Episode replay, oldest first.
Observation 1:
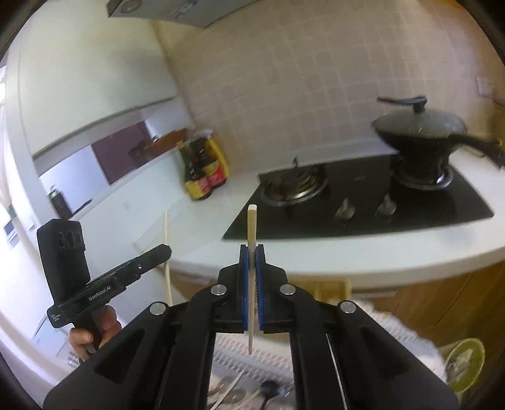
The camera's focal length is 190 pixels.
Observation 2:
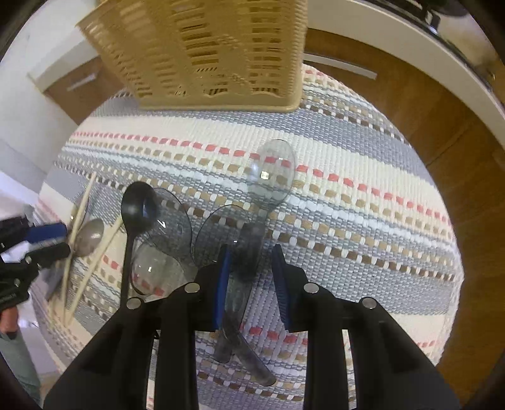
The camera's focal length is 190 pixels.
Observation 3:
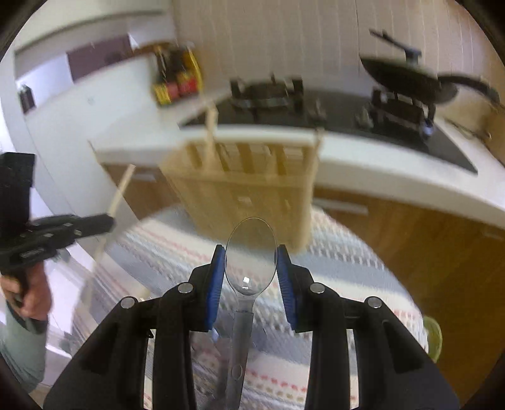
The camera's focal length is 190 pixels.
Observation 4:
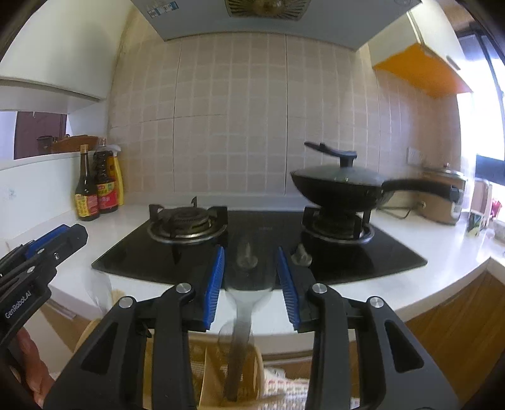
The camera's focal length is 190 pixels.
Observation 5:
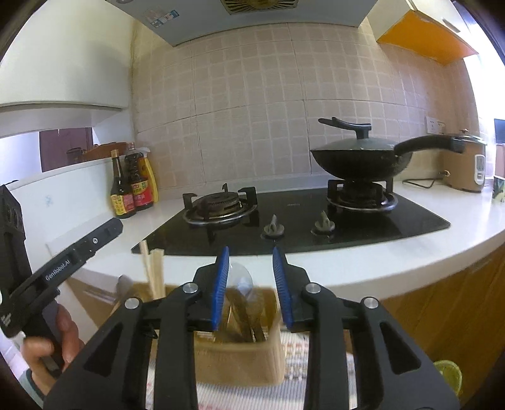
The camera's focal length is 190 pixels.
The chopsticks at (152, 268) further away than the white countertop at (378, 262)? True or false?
False.
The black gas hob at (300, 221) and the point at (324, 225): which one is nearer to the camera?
The point at (324, 225).
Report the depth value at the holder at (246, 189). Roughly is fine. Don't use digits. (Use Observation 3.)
Nineteen centimetres.
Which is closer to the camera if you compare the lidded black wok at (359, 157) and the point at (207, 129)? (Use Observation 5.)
The lidded black wok at (359, 157).
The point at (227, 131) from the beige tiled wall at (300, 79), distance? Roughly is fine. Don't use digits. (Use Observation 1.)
Forty-two centimetres.
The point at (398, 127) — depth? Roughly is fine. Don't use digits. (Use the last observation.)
Sixty-four centimetres.
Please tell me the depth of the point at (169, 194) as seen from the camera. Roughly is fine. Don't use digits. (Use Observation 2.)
Fifteen centimetres.
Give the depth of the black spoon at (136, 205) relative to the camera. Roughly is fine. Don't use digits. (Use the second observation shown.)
Thirteen centimetres.
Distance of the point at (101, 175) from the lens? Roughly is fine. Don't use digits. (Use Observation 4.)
Fifty-seven centimetres.
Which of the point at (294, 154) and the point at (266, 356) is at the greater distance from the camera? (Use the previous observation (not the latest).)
The point at (294, 154).
